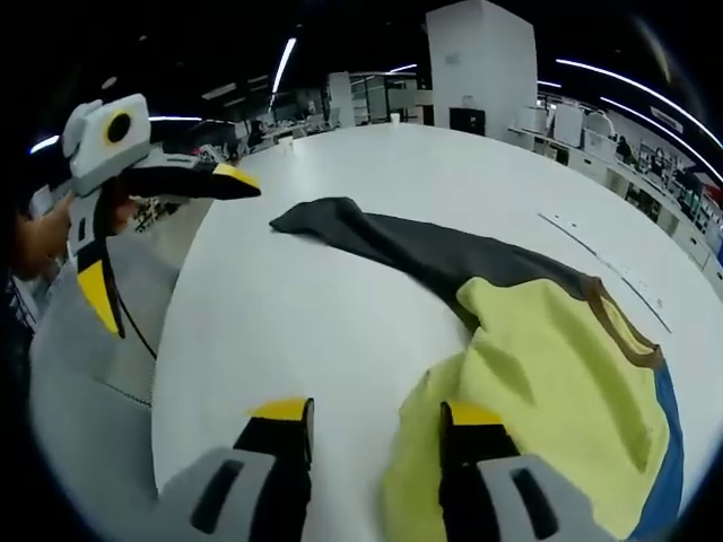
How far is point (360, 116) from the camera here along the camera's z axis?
4.622 metres

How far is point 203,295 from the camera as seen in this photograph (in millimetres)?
239

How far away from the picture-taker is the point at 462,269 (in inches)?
8.51

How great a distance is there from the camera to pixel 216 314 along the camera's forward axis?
0.213 meters

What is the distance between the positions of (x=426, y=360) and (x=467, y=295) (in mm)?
61

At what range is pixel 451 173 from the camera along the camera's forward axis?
1.449 feet

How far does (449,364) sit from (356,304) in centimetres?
9.4

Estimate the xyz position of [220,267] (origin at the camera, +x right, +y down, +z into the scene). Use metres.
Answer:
(-0.208, -0.032, 0.278)

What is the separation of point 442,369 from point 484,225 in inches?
8.58

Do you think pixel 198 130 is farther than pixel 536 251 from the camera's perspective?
Yes

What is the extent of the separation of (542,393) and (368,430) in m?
0.120

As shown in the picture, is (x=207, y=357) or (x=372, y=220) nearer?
(x=207, y=357)

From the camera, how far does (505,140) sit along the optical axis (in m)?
1.852

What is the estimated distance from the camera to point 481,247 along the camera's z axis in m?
0.243

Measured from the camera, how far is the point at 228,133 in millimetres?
3835

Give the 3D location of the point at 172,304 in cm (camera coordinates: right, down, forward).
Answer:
(-26.8, 1.8, 23.5)

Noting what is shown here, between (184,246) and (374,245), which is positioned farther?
(184,246)

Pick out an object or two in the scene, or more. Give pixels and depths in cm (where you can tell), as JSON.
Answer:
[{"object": "dark grey sleeve", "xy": [395, 244], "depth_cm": 24.6}, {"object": "brown collar", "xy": [627, 328]}, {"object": "blue template", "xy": [671, 477]}]
